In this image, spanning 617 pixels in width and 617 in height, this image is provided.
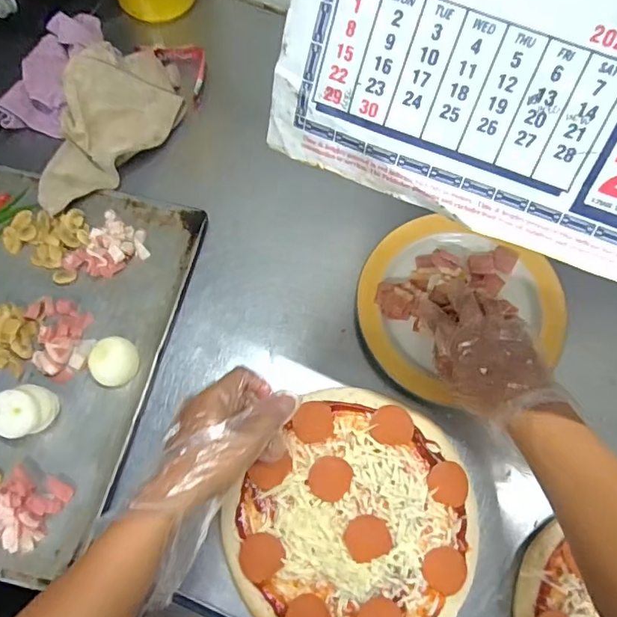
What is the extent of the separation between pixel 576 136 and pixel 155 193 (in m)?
0.532

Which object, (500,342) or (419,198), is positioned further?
(500,342)

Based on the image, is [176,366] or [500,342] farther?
[176,366]

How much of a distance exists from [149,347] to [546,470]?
1.413 ft

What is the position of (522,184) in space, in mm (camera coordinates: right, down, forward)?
(115, -66, 270)

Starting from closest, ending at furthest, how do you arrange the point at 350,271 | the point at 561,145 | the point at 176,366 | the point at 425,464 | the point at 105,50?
the point at 561,145 < the point at 425,464 < the point at 176,366 < the point at 350,271 < the point at 105,50

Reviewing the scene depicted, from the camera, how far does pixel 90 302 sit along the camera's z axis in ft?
1.985

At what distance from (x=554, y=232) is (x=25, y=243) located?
0.607m

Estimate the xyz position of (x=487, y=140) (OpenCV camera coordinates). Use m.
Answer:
(0.095, -0.088, 0.267)

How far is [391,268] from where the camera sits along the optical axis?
0.609 m

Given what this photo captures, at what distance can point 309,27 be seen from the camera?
26.9 centimetres

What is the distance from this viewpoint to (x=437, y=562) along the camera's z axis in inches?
19.15

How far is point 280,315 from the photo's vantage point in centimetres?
60.4

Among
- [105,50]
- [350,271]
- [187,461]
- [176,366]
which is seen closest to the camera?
[187,461]

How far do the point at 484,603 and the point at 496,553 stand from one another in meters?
0.051

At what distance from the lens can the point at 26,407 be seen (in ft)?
1.732

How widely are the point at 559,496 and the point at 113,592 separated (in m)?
0.339

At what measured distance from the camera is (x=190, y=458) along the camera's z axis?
1.238ft

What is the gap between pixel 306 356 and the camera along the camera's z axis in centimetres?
58.9

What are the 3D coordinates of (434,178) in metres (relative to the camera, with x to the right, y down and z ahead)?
(0.070, -0.072, 0.280)

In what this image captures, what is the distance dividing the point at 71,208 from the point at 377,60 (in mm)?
501

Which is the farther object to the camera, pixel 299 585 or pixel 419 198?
pixel 299 585

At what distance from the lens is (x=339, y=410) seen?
1.768 ft
